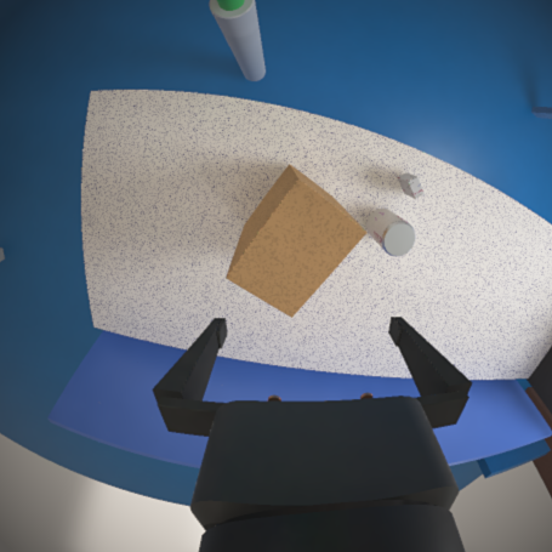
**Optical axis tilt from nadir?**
27°

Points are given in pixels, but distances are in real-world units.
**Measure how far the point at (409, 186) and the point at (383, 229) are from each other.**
115 mm

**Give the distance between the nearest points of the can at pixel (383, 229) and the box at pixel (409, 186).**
50 mm

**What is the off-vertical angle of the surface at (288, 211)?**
90°

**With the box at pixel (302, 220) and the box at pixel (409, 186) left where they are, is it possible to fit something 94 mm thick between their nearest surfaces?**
yes

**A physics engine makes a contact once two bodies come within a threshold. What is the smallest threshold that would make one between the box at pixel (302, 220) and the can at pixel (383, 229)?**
95 mm

